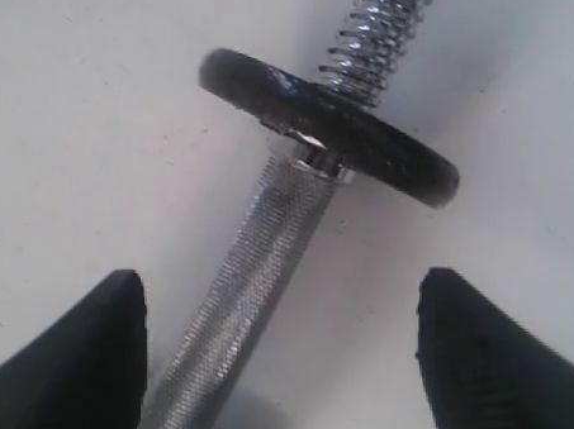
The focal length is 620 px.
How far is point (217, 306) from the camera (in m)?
0.19
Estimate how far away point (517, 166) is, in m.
0.23
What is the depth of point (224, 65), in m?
0.17
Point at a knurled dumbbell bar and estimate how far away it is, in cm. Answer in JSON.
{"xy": [231, 315], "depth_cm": 19.2}
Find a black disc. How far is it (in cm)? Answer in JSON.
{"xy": [376, 143], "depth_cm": 16.1}
